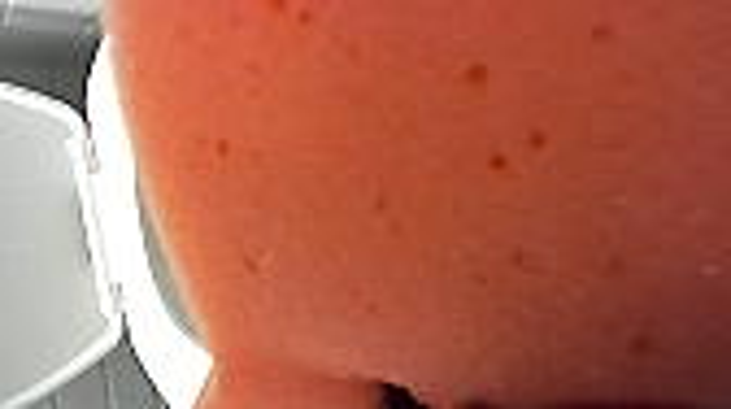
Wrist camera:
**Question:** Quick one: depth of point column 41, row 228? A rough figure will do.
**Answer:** About 43 cm.

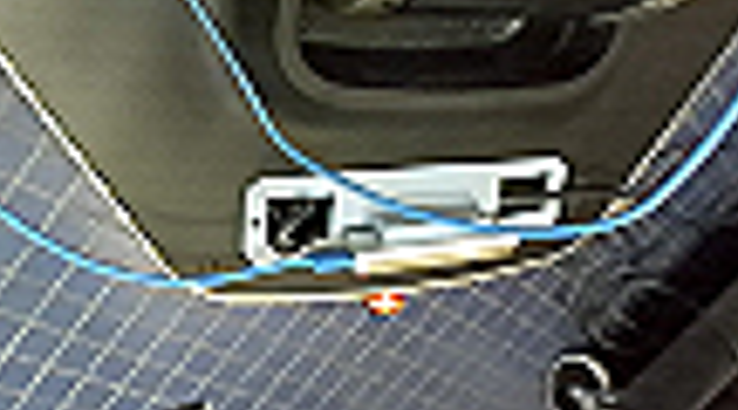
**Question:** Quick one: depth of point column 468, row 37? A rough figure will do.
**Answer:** About 40 cm.

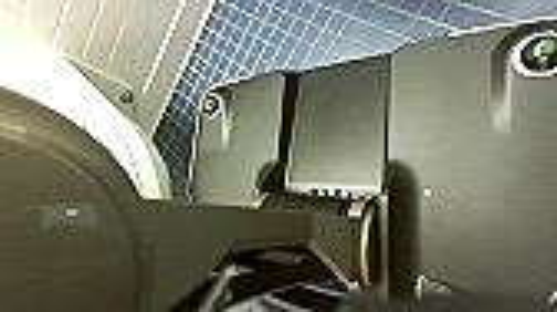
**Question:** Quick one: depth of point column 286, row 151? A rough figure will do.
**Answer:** About 56 cm.

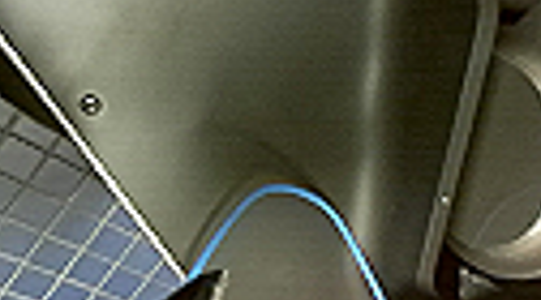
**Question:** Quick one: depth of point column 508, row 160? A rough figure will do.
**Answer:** About 17 cm.

